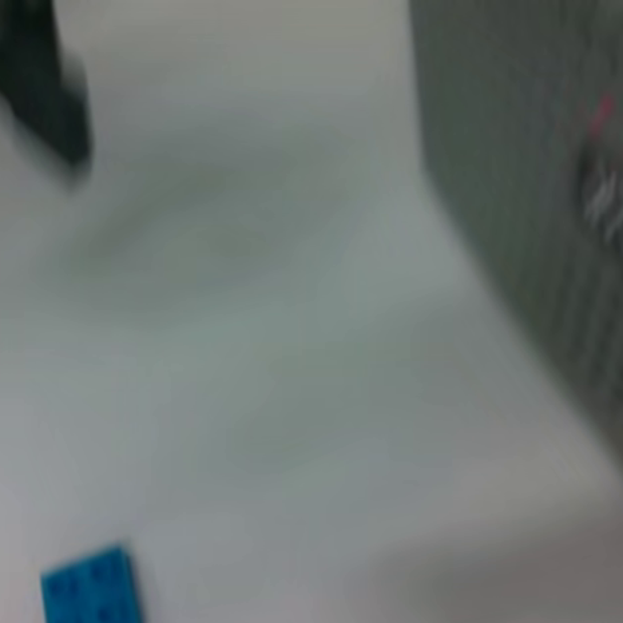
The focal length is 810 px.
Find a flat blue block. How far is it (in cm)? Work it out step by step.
Location: (95, 594)
Endpoints: (44, 603), (138, 591)
Size in pixels = sqrt((138 - 44)^2 + (603 - 591)^2) = 95 px
True size: about 3.5 cm
Depth = focal length * true size / size in pixels = 810 * 3.5 / 95 = 29.8 cm
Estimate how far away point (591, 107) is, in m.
0.189
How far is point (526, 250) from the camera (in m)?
0.260
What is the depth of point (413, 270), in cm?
33.3
